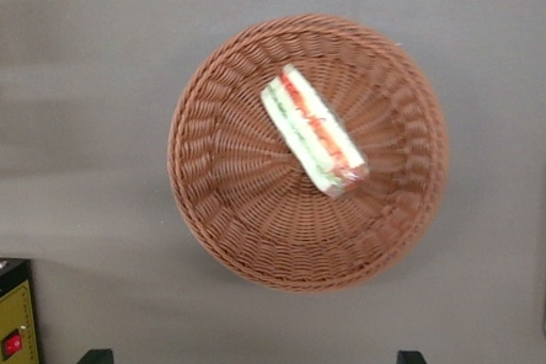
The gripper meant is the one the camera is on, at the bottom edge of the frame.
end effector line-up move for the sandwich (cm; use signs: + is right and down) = [3.2, -7.3]
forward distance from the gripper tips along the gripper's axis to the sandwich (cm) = 30.1
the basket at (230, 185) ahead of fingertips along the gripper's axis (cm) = 39.7
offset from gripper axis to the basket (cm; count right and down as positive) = [-6.0, -0.9]
